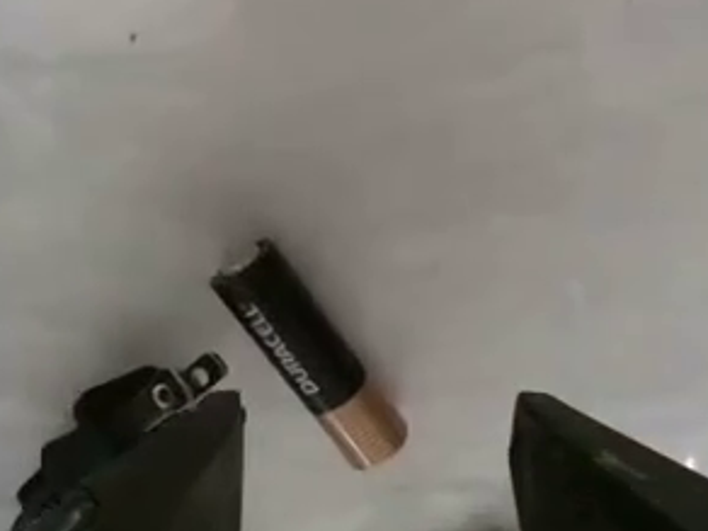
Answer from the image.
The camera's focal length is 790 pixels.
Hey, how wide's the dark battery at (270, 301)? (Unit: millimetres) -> I'd estimate 14 mm.
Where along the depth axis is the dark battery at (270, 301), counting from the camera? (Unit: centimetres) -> It's 15.4 cm away.
